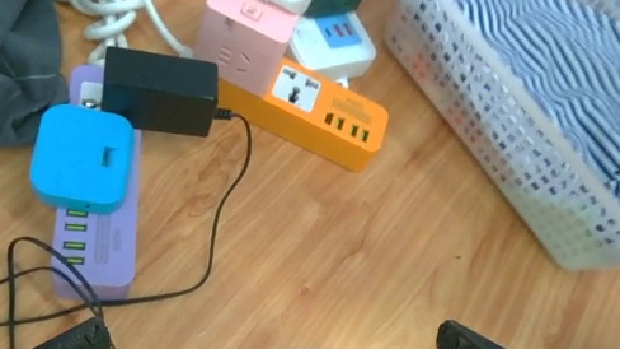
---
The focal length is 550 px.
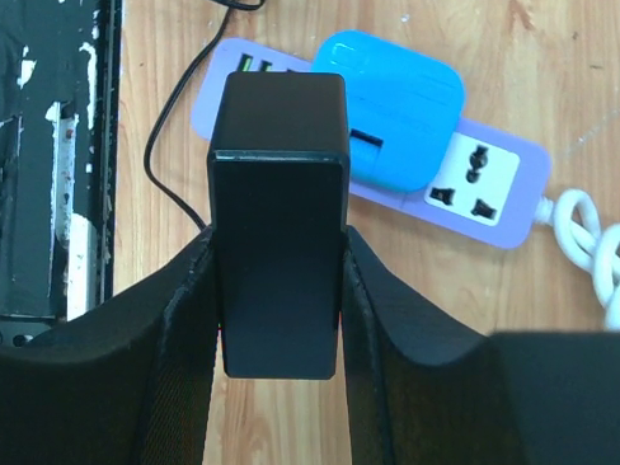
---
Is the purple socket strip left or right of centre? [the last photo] right
